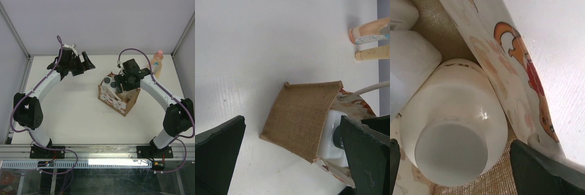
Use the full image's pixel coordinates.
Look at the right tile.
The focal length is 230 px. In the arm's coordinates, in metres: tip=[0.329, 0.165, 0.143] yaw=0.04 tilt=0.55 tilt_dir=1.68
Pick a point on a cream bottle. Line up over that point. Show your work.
Cream bottle: pixel (451, 133)
Going straight down, the gripper lands at: (454, 143)
Gap right in the image ≈ 0.000 m
Gap up in the image ≈ 0.019 m
Image right, in the arm's axes = (cos(yaw), sin(yaw)) = (cos(0.04), sin(0.04)) = (0.999, 0.040)
Image up, in the arm's axes = (-sin(yaw), cos(yaw)) = (-0.040, 0.999)
Move = gap right × image right + gap up × image up = 0.000 × (0.999, 0.040) + 0.019 × (-0.040, 0.999) = (-0.001, 0.019) m
New position = tip + move = (0.329, 0.165) + (-0.001, 0.019) = (0.328, 0.184) m
Distance to move = √((-0.001)² + 0.019²) = 0.019 m
Already lined up (within 0.02 m)? 0.019 < 0.02, so yes
